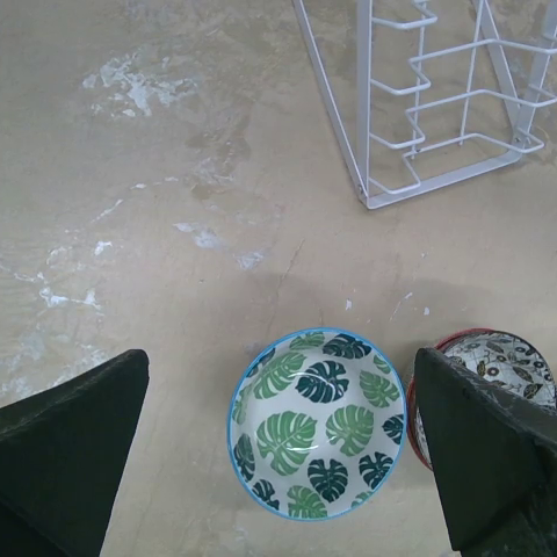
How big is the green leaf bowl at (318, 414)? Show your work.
Actual span ≈ 12.2 cm
Edges: (316, 328), (316, 520)
Span in pixels = 520 − 328 = 192 px
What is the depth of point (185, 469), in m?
0.341
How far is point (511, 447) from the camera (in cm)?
7.8
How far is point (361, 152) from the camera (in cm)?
35.4
